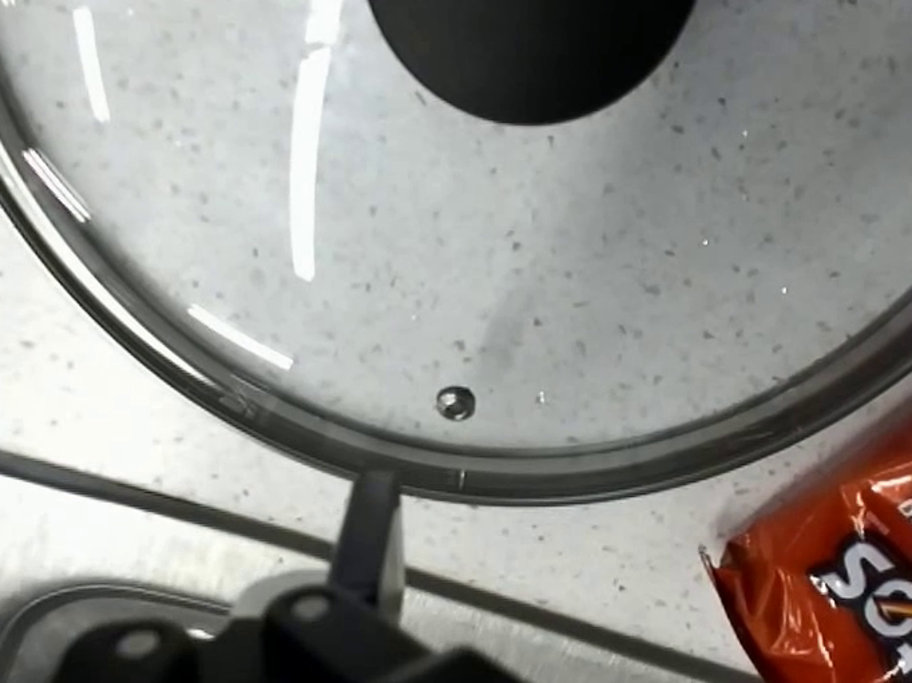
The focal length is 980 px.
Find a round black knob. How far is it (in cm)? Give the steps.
Pixel: (528, 15)
Edges: (379, 25), (682, 25)
Apparent span = 682 - 379 = 303 px
Physical span: about 5.2 cm
Depth = focal length * physical span / apparent span = 980 * 5.2 / 303 = 16.8 cm
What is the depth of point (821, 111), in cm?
23.6
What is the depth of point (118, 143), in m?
0.24
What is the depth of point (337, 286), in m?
0.26
